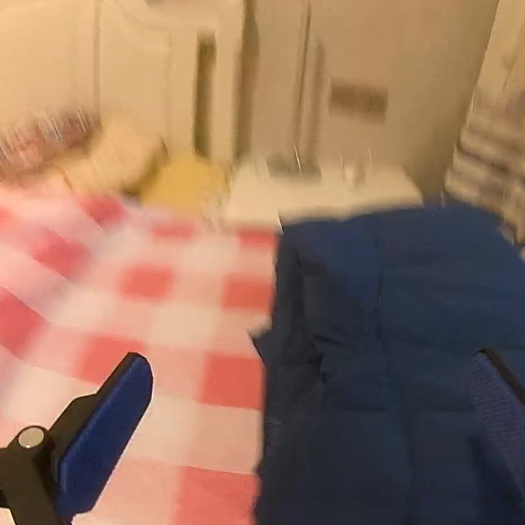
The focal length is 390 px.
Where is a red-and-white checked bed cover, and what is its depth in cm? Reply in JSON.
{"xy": [75, 311], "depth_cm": 34.2}
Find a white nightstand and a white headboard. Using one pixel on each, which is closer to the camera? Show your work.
White nightstand: pixel (323, 186), depth ~ 103.1 cm
White headboard: pixel (50, 42), depth ~ 86.6 cm
Depths: 86.6 < 103.1
Closer to the camera: white headboard
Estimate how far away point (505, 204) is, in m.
0.885
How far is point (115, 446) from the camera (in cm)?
8.1
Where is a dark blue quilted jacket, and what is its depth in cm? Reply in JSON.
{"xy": [412, 366], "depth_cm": 21.0}
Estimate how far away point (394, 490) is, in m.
0.152
